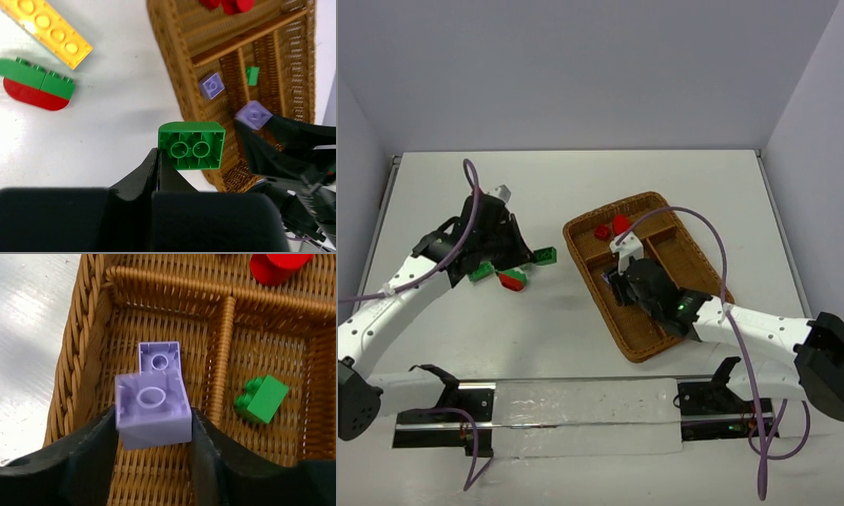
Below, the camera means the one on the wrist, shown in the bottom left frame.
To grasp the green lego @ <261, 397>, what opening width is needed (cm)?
3.1
